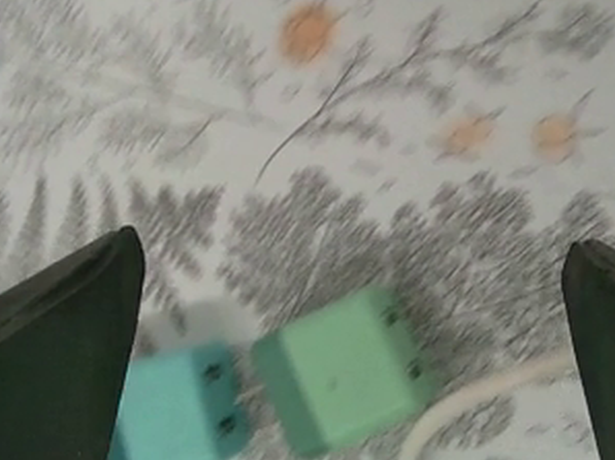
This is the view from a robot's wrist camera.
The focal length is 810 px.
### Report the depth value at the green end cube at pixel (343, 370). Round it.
About 0.25 m.

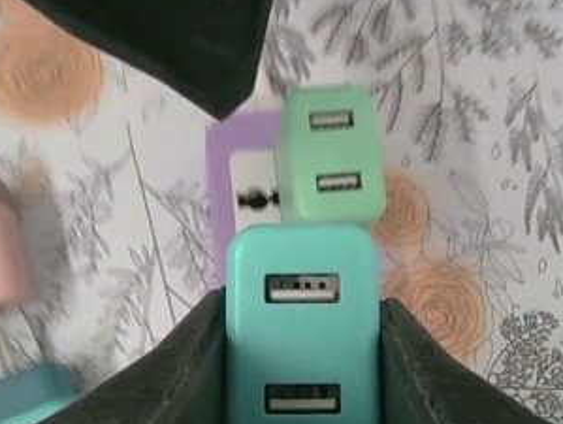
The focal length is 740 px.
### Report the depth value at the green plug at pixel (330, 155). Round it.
About 0.20 m.

